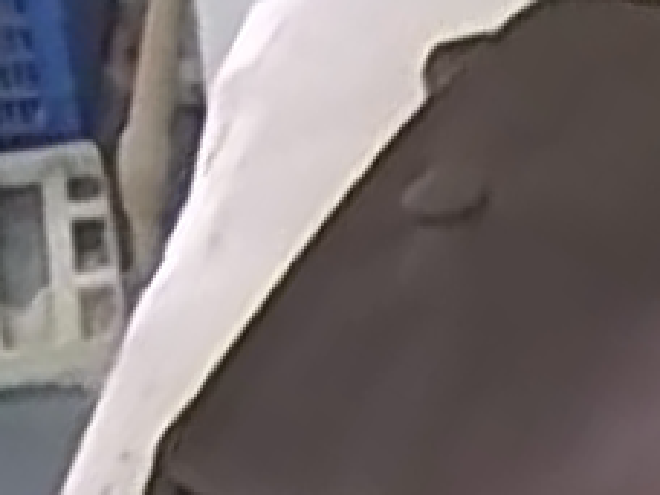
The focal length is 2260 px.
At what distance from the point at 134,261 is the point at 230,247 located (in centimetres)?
128.6

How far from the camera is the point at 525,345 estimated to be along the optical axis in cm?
49.0

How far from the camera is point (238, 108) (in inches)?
25.38

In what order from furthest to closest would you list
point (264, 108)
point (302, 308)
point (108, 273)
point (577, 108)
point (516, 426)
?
point (108, 273), point (264, 108), point (577, 108), point (302, 308), point (516, 426)

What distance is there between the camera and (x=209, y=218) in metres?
0.595

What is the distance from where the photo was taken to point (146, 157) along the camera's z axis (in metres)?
1.935

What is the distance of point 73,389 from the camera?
1.861 m

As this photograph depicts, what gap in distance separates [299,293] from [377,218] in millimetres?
30

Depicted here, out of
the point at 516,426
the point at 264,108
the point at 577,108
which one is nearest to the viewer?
the point at 516,426

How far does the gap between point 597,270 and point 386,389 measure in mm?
58

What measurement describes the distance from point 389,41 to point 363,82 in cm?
2.0

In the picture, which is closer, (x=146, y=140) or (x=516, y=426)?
(x=516, y=426)

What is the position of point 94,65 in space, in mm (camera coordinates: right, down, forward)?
(-225, -174, 2212)

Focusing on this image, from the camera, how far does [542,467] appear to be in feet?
1.454

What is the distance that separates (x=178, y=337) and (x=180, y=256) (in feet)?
0.124

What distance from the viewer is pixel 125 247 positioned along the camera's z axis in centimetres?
188.9

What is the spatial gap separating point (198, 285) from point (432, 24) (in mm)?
132

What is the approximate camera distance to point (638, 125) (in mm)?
568

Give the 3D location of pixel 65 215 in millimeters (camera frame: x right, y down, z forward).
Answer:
(-236, -28, 2058)

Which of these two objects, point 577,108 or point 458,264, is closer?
point 458,264

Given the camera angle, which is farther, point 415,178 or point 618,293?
point 415,178

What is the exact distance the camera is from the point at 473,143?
1.867 feet

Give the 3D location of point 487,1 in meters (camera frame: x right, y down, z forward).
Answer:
(0.047, -0.073, 0.673)
